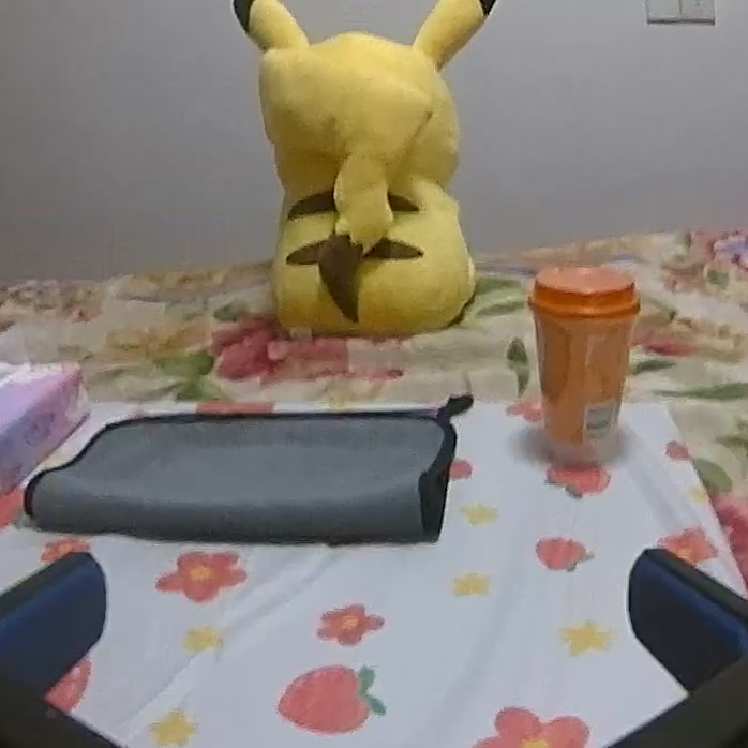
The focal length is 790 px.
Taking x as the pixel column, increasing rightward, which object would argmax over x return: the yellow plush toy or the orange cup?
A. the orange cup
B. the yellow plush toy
A
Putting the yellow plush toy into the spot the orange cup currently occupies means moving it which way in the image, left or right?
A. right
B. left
A
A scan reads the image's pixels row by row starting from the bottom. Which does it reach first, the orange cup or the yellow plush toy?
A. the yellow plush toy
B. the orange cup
B
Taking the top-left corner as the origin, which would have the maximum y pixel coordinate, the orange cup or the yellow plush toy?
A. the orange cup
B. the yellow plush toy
A
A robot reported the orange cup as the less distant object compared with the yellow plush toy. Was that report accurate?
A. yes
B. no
A
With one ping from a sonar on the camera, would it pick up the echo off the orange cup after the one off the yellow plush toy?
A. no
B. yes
A
